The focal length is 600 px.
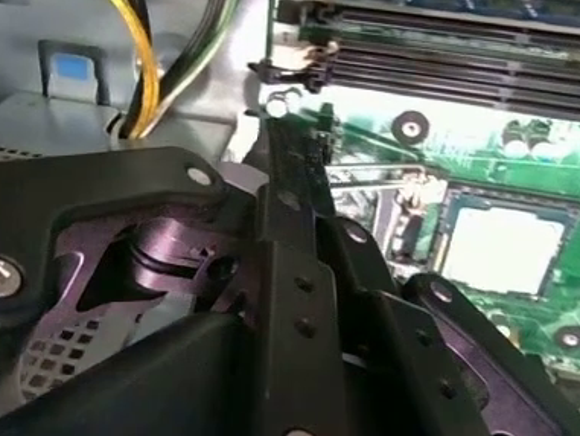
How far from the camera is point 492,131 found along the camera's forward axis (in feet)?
0.637

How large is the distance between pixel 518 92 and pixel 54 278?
0.150 m

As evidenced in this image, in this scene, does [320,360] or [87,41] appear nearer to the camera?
[320,360]

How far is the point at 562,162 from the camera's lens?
196 mm

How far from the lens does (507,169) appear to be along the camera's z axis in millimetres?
201

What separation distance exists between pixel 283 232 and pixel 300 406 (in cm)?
4.5

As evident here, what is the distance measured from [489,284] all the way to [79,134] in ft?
0.499

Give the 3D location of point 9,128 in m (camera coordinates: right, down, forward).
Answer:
(-0.094, -0.030, 0.195)

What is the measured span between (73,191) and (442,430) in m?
0.062

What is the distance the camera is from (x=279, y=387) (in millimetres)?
71

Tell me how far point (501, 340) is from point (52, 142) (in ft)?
0.482

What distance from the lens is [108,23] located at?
202 millimetres

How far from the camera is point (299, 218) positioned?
0.389 feet

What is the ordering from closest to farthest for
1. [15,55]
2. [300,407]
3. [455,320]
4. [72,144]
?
[300,407], [455,320], [72,144], [15,55]

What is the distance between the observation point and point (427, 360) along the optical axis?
0.302 ft

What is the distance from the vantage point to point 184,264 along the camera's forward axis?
0.374ft

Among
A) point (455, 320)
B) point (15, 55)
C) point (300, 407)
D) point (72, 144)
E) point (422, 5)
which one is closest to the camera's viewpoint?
point (300, 407)

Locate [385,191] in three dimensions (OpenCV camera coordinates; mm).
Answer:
(32, -9, 210)

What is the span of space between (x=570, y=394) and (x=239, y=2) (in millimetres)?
196

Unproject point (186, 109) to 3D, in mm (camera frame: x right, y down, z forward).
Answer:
(-37, -39, 213)

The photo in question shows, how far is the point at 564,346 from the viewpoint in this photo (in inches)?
9.36

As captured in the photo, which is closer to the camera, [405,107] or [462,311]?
[462,311]

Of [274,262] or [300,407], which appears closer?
[300,407]
